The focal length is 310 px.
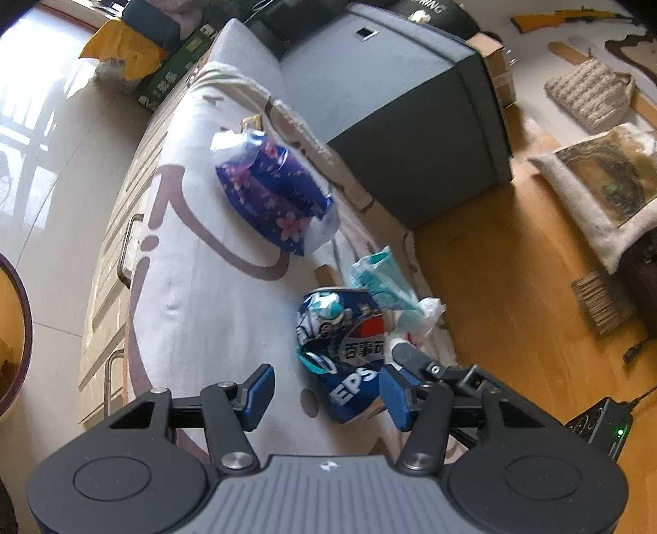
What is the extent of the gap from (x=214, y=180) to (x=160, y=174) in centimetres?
4.5

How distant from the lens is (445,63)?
0.371 metres

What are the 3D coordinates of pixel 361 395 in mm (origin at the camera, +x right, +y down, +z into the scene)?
(22, 63, 193)

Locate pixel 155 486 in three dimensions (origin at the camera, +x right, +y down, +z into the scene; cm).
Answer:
(-3.5, 3.8, 4.6)

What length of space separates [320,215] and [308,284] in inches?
2.47

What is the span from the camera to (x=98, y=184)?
0.661m

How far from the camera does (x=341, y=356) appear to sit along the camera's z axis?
223 millimetres

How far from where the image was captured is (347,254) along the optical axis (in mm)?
389

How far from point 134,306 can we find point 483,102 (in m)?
0.588

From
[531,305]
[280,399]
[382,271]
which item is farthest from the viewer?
[531,305]

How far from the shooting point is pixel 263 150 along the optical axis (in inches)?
8.53

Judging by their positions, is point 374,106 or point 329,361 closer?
point 329,361

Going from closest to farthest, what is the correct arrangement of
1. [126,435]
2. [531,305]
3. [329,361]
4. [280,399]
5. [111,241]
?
[126,435], [280,399], [329,361], [111,241], [531,305]

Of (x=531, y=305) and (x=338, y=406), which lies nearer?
(x=338, y=406)

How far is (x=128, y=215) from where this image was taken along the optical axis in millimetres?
423

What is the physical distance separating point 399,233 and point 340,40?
1.845ft

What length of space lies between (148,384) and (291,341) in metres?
0.111

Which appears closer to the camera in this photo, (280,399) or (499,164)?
(280,399)

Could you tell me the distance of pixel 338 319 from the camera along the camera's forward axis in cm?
21.2

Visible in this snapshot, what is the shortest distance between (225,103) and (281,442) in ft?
1.144

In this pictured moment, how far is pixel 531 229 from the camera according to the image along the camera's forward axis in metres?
0.568

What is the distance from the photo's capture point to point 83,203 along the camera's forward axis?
0.600 metres

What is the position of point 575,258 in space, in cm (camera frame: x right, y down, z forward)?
(52.7, -8.6, 49.0)
